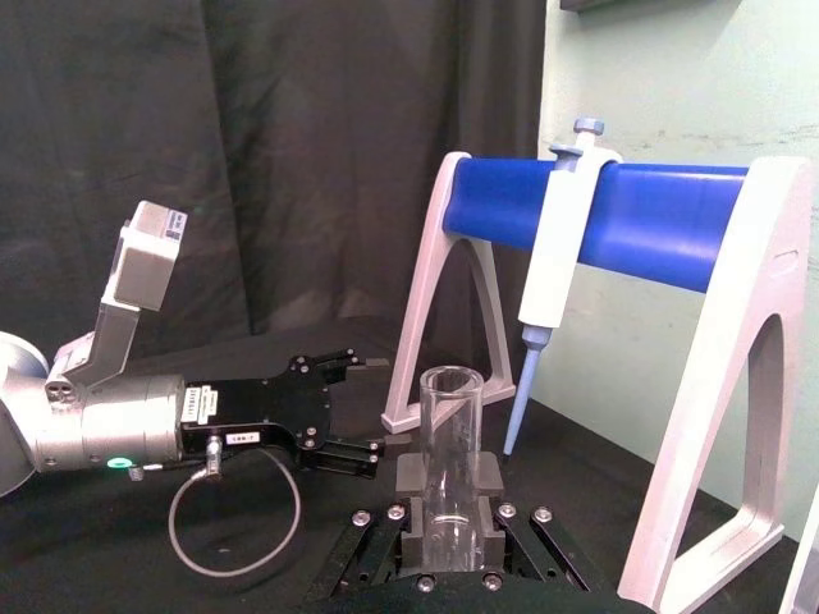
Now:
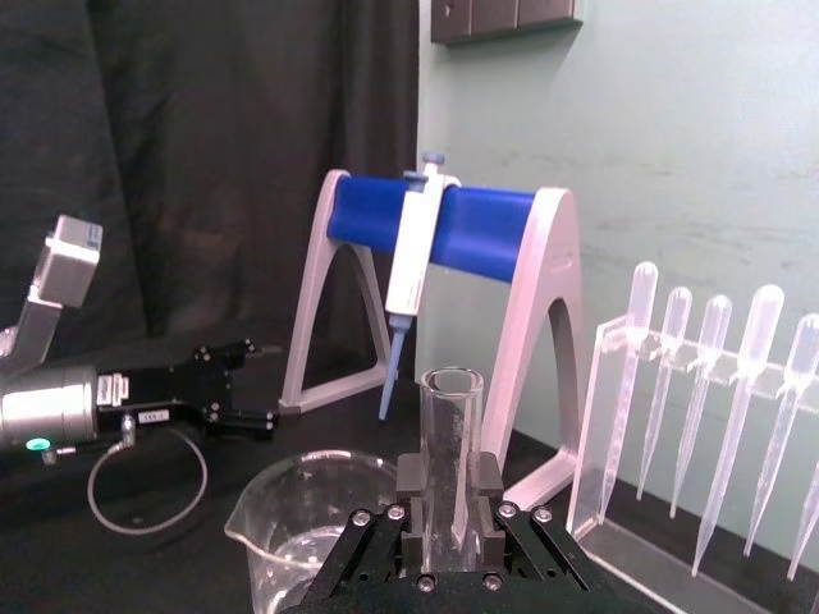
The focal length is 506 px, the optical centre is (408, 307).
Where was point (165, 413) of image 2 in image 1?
[255, 435]
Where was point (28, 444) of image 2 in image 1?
[109, 462]
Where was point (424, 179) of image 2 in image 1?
[577, 154]
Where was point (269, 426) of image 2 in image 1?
[373, 459]
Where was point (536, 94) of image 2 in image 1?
[694, 58]
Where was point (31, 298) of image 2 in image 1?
[106, 299]
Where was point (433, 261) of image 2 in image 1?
[581, 260]
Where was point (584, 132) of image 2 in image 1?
[759, 101]
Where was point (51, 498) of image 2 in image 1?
[142, 510]
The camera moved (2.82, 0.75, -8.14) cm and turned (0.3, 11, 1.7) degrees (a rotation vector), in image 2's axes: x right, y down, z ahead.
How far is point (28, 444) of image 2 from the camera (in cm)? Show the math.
Same point in image 1: (109, 462)
Lens distortion: small
Without the rotation = (109, 462) rotated by (-0.3, -11, -1.7) degrees = (-36, 500)
Parallax in x = -36 − 28 = -64 px
Pixels from centre = -36 − 408 = -444 px
Depth = (focal length × move right − pixels from centre × move ahead) ÷ parallax = (506 × 2.82 − (-444) × (-8.14)) ÷ (-64) = (1426.92 − 3614.16) ÷ (-64) = -2187.24 ÷ (-64) = 34.2 cm
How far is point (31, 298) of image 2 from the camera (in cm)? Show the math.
Same point in image 1: (106, 299)
Lens distortion: small
Without the rotation = (106, 299) rotated by (-0.3, -11, -1.7) degrees = (-45, 313)
Parallax in x = -45 − 31 = -76 px
Pixels from centre = -45 − 408 = -453 px
Depth = (focal length × move right − pixels from centre × move ahead) ÷ parallax = (506 × 2.82 − (-453) × (-8.14)) ÷ (-76) = (1426.92 − 3687.42) ÷ (-76) = -2260.5 ÷ (-76) = 29.7 cm
